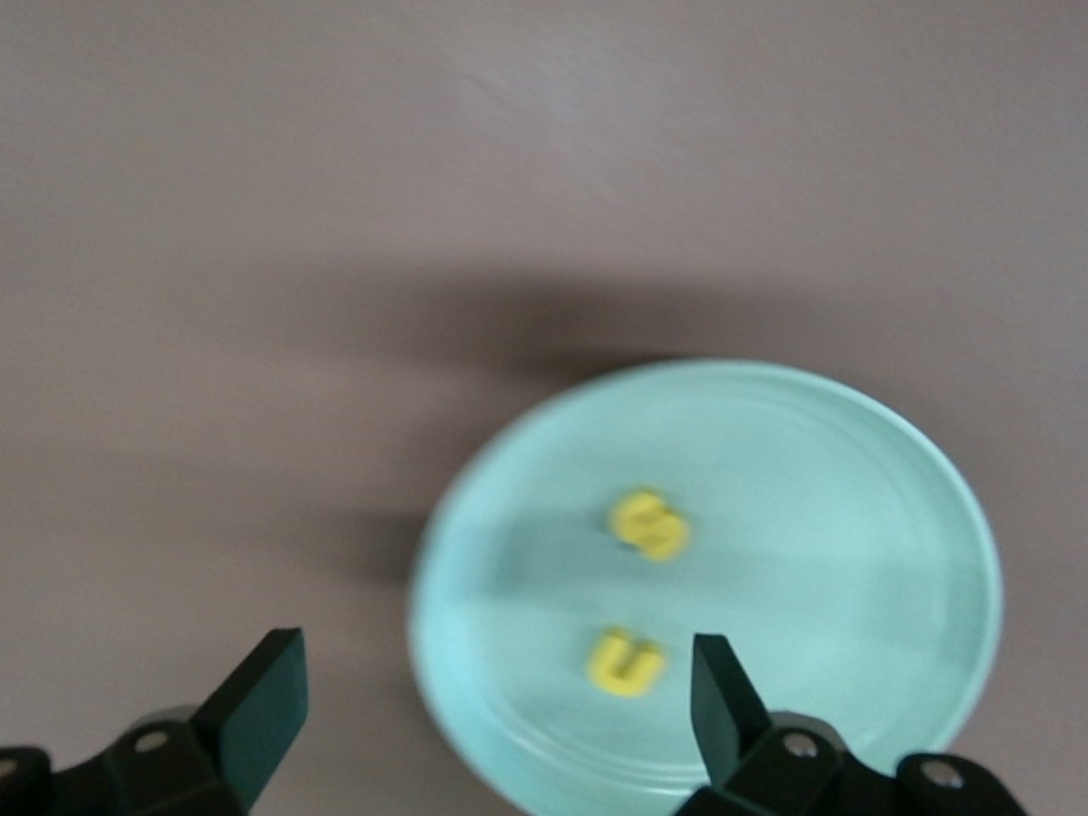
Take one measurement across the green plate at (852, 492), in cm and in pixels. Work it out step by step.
Actual size ≈ 19.5 cm
Edges: (411, 635), (991, 530)
Size in the image = √((991 - 411)² + (635 - 530)²) = 589 px
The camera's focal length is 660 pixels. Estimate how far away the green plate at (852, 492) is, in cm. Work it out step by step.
Distance from the camera = focal length · actual size / size in the image = 660 · 19.5 / 589 = 21.9 cm
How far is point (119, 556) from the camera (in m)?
0.25
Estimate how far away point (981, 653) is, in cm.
22.3
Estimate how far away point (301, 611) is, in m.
0.26
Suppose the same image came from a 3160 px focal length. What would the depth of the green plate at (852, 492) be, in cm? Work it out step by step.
Distance from the camera = focal length · actual size / size in the image = 3160 · 19.5 / 589 = 104.6 cm
